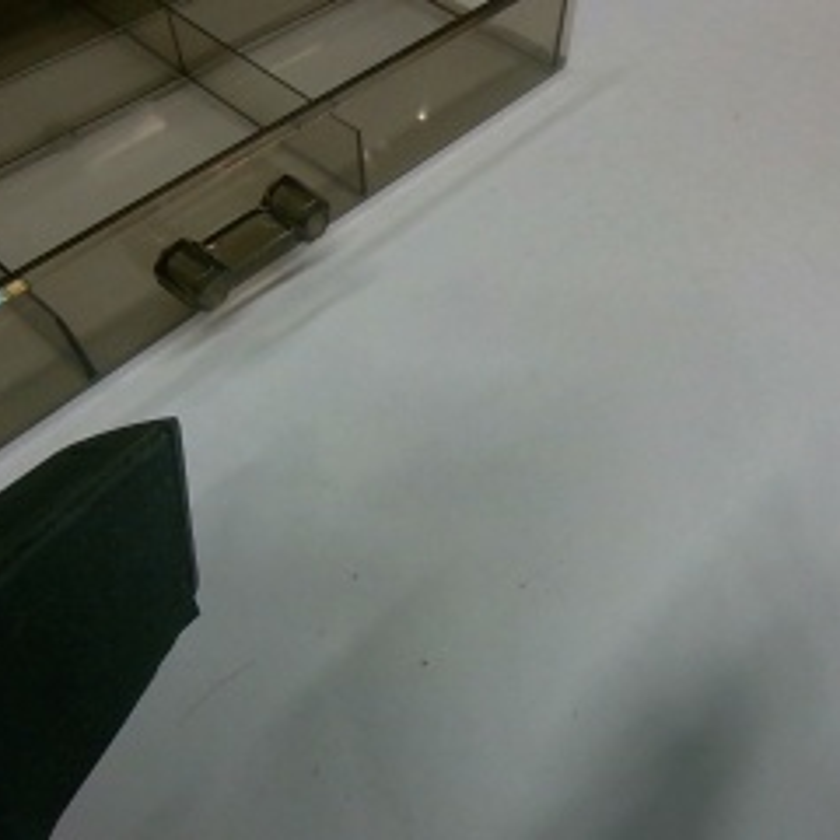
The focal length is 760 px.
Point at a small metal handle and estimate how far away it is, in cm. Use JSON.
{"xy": [201, 271], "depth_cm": 13.8}
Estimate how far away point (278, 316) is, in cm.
15.5
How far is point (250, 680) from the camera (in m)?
0.115
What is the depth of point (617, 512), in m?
0.135
